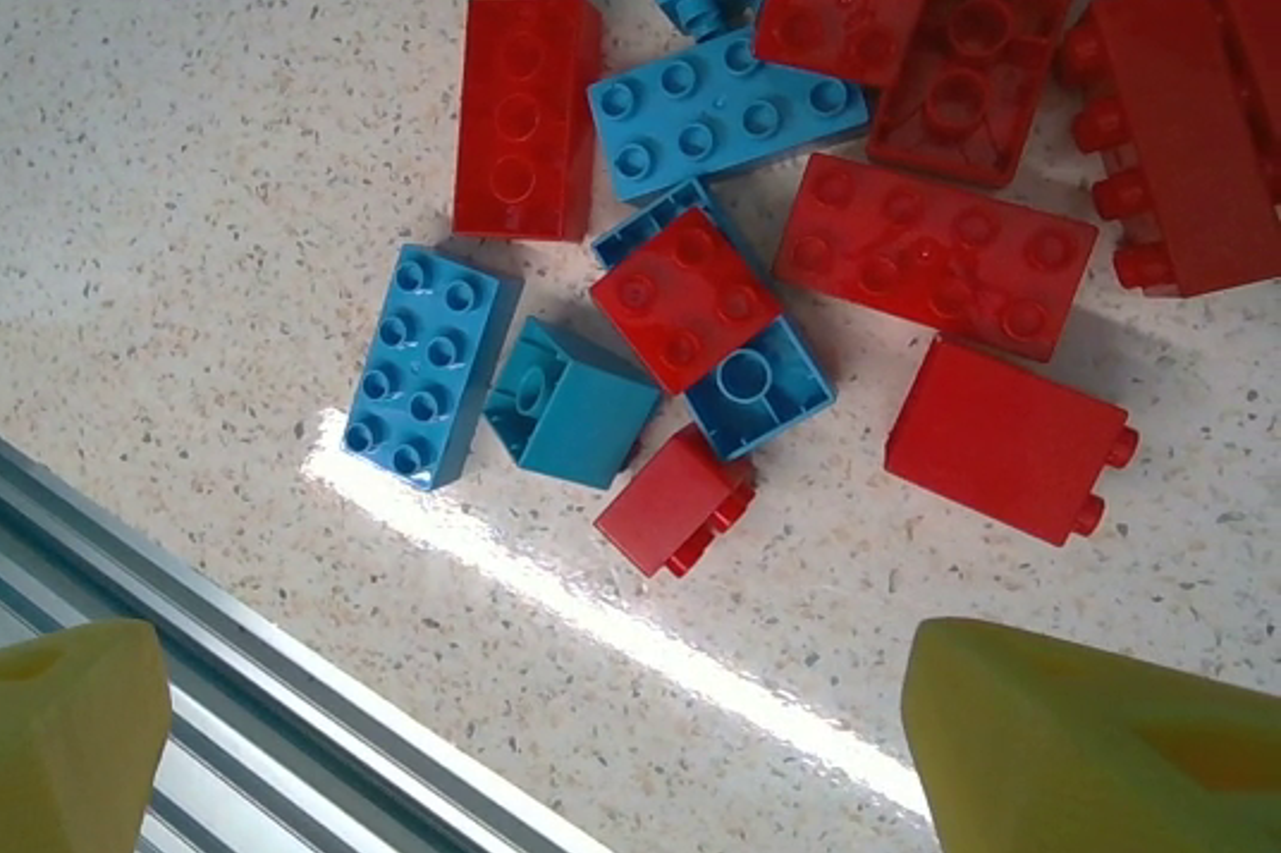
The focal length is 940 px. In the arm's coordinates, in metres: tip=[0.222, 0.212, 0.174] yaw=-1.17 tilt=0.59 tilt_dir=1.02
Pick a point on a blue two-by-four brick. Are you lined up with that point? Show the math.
Blue two-by-four brick: at (431, 364)
Going straight down, the gripper lands at: (742, 466)
Offset right in the picture ≈ -0.082 m
Offset up in the picture ≈ 0.024 m
Picture right, in the arm's axes = (cos(yaw), sin(yaw)) = (cos(-1.17), sin(-1.17)) = (0.390, -0.921)
Picture up, in the arm's axes = (-sin(yaw), cos(yaw)) = (0.921, 0.390)
Move = offset right · picture right + offset up · picture up = -0.082 · (0.390, -0.921) + 0.024 · (0.921, 0.390) = (-0.010, 0.085) m
Target = tip + move = (0.222, 0.212) + (-0.010, 0.085) = (0.212, 0.297) m
Length of the move = √((-0.010)² + 0.085²) = 0.086 m
Lined up (within 0.02 m)? 0.086 ≥ 0.02, so no
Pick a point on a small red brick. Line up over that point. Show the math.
Small red brick: at (703, 500)
Going straight down, the gripper lands at: (742, 466)
Offset right in the picture ≈ -0.008 m
Offset up in the picture ≈ -0.008 m
Picture right, in the arm's axes = (cos(yaw), sin(yaw)) = (cos(-1.17), sin(-1.17)) = (0.390, -0.921)
Picture up, in the arm's axes = (-sin(yaw), cos(yaw)) = (0.921, 0.390)
Move = offset right · picture right + offset up · picture up = -0.008 · (0.390, -0.921) + (-0.008) · (0.921, 0.390) = (-0.010, 0.004) m
Target = tip + move = (0.222, 0.212) + (-0.010, 0.004) = (0.212, 0.216) m
Length of the move = √((-0.010)² + 0.004²) = 0.011 m
Lined up before moving (within 0.02 m)? 0.011 < 0.02, so yes
